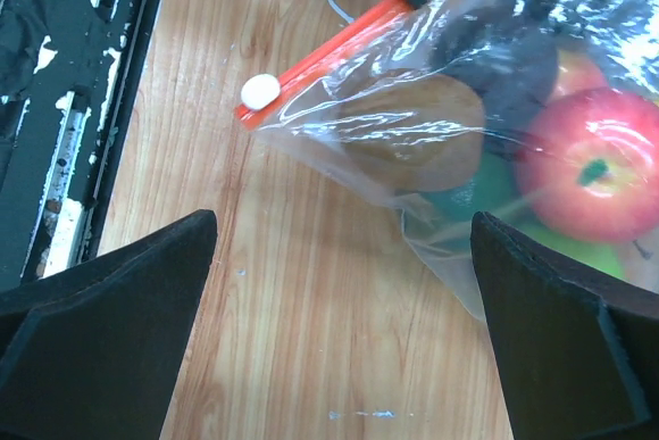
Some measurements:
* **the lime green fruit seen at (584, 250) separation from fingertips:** 12.5 centimetres.
